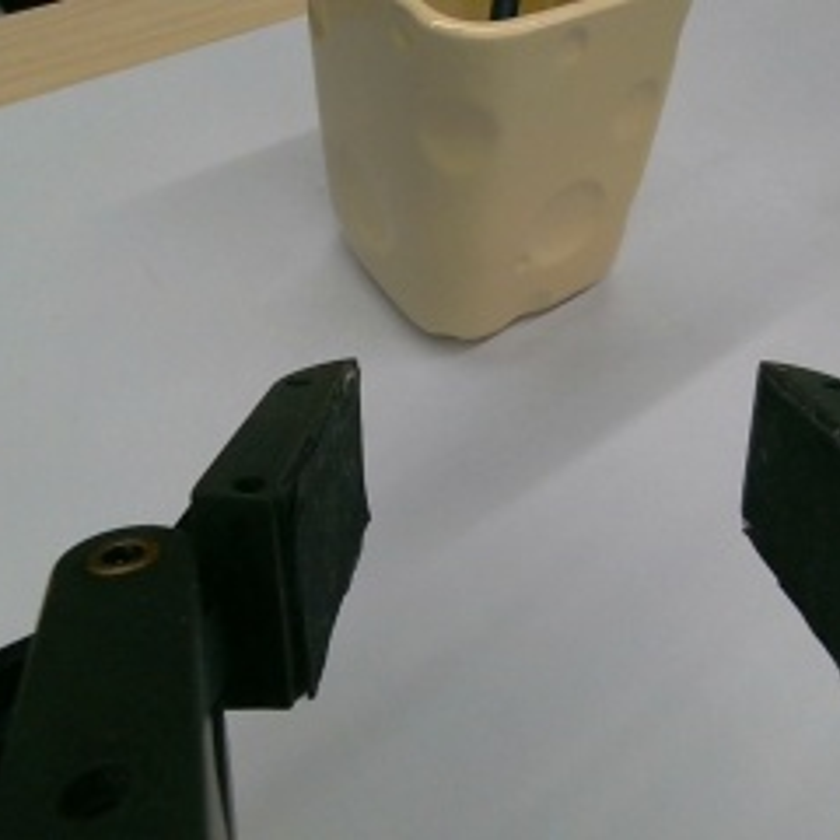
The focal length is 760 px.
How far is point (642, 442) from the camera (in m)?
0.235
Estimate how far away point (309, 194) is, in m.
0.284
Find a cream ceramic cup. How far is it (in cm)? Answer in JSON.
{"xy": [488, 113], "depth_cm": 17.2}
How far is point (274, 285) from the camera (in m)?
0.257
